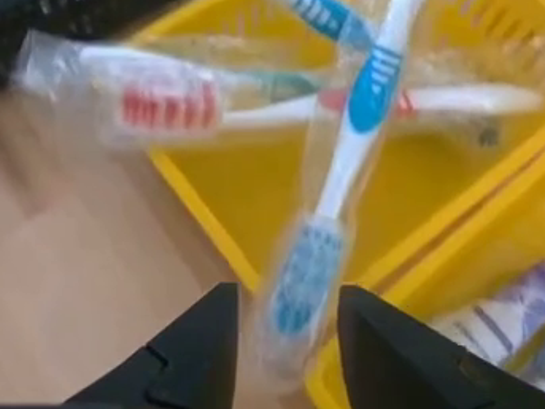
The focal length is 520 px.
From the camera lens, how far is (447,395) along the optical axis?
0.202ft

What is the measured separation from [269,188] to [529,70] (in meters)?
0.108

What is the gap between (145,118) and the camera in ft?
0.500

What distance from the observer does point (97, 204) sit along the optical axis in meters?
0.212

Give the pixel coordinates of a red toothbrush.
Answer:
(169, 107)

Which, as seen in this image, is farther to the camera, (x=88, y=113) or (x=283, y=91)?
(x=283, y=91)

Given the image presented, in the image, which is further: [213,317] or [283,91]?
[283,91]

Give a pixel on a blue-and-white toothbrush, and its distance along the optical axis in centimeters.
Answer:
(358,115), 16.2 centimeters

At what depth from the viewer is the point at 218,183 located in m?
0.217

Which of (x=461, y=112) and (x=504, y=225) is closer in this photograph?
(x=461, y=112)

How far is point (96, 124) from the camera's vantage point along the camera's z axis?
0.503ft

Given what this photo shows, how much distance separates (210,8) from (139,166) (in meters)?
0.073

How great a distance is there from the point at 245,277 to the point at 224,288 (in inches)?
1.87

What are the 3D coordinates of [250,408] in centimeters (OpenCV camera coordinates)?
(-0.8, 7.5, 18.8)

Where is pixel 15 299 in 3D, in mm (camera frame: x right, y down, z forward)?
(-100, 37, 195)

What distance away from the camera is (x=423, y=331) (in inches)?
3.18

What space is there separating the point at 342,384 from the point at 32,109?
0.176 metres

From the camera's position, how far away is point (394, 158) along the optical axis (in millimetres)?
226

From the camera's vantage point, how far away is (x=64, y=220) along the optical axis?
0.208 m
